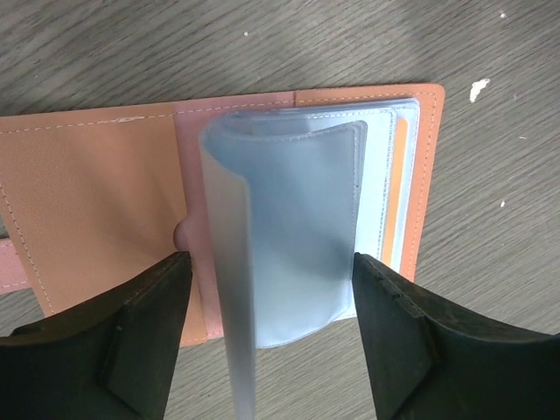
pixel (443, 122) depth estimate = 0.157 m.
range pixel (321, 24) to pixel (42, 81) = 0.091 m.
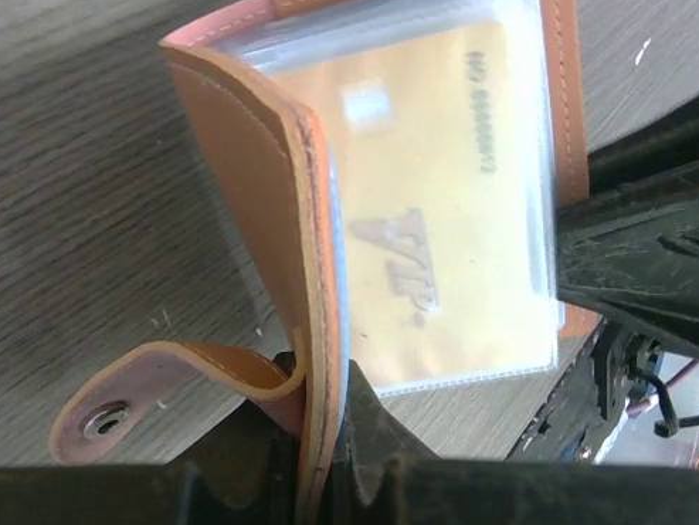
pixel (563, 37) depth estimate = 0.130 m.
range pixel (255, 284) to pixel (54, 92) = 0.071 m.
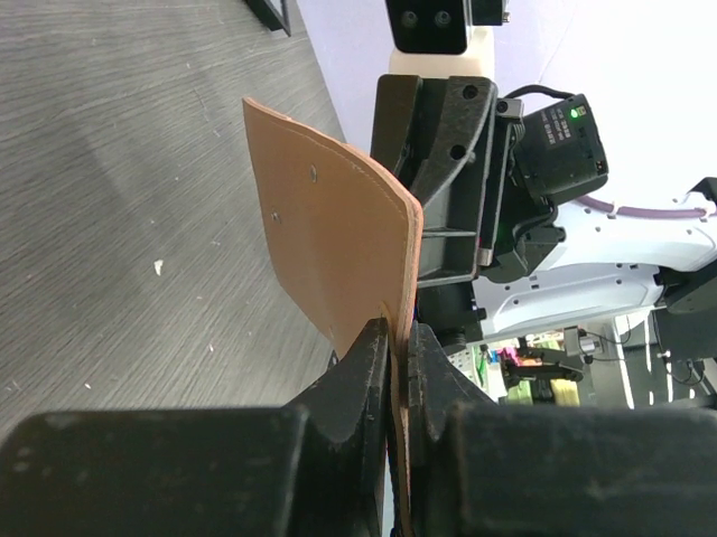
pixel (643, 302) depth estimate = 0.482 m.
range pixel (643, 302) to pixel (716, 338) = 0.644 m.
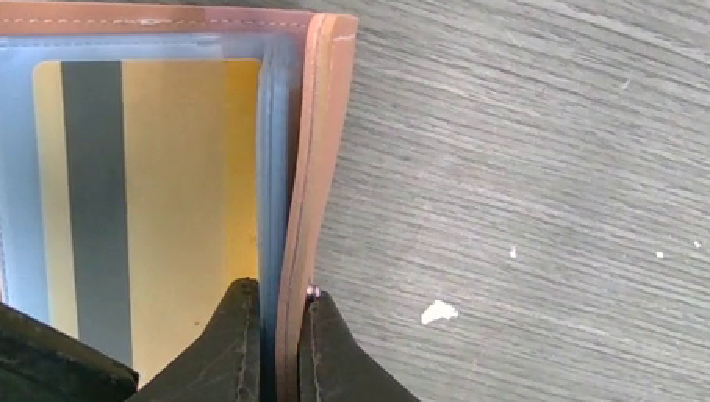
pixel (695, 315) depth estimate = 0.212 m.
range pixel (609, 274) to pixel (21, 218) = 0.161 m.
